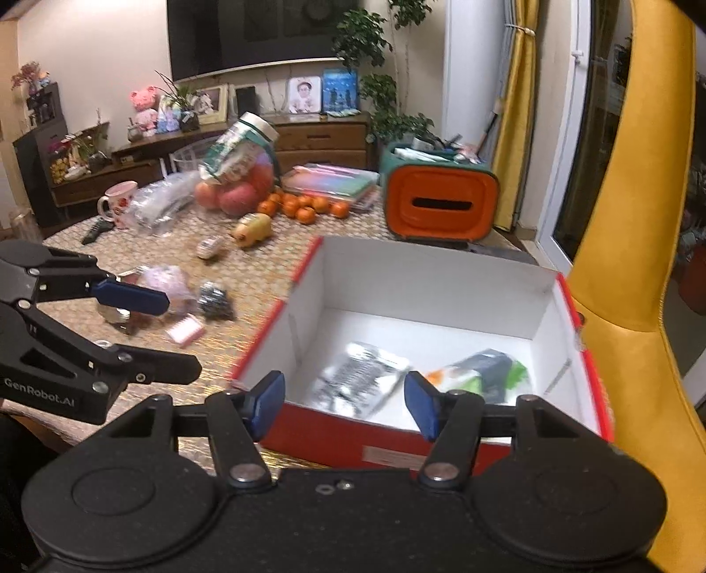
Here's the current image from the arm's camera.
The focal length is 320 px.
<question>distance from camera to the spot at (235, 437) (inches)? Number only.</question>
<answer>2.7</answer>
<question>Range to the spot at (470, 282) (inches)? Number only.</question>
<answer>13.5</answer>
<question>What distance separates the spot at (99, 105) from the camera (inches)? Number only.</question>
<answer>63.3</answer>
<question>What's the distance to the spot at (507, 63) from the camera position (inches)? Number only.</question>
<answer>41.2</answer>
<question>the spot at (547, 311) or the spot at (334, 65) nearer to camera</question>
<answer>spot at (547, 311)</answer>
